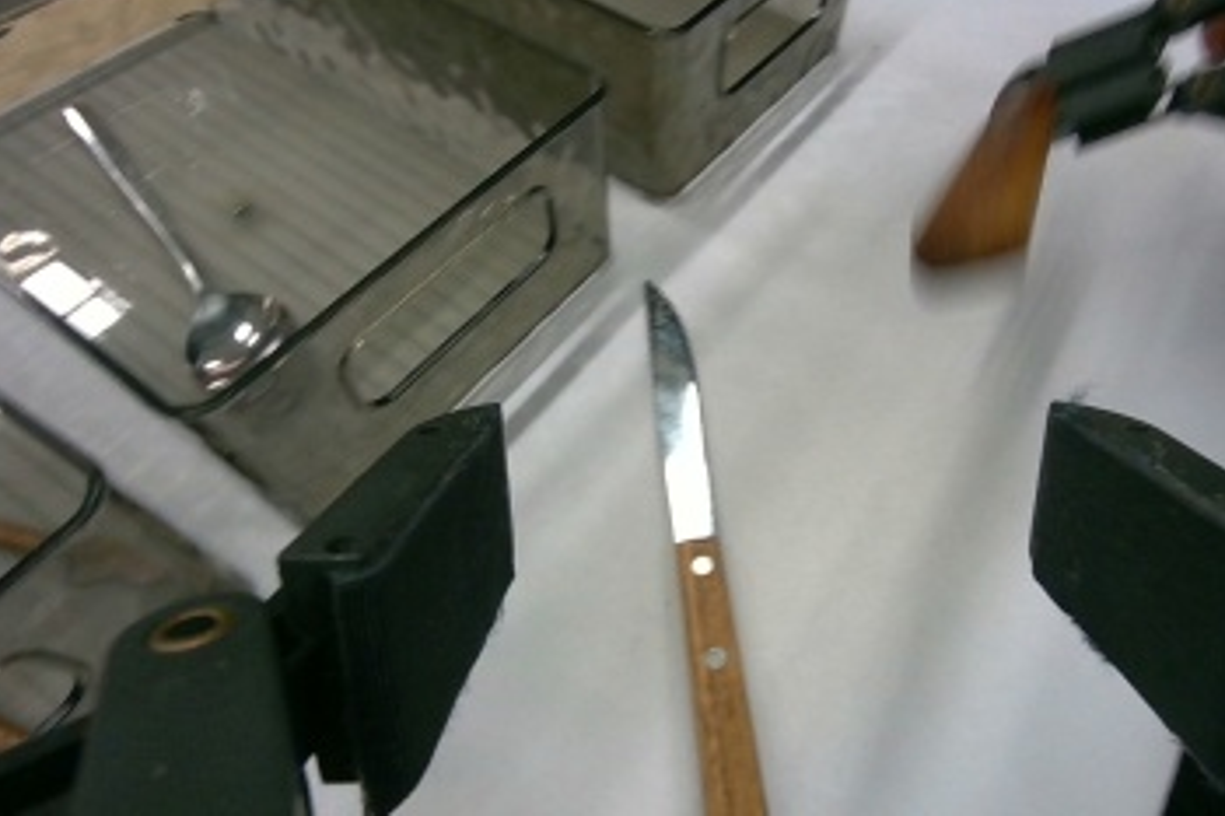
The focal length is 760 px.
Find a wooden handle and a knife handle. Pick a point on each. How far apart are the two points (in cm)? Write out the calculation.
Wooden handle: at (974, 194), depth ≈ 21.5 cm
Knife handle: at (726, 730), depth ≈ 19.9 cm
Gap in the image plane ≈ 16.1 cm
Depth gap = 21.5 − 19.9 = 1.6 cm
Total distance = √(gap in the image plane² + depth gap²) = √(16.1² + 1.6²) = 16.2 cm
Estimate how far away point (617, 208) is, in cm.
31.4
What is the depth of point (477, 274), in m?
0.231
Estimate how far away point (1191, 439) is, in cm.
26.9
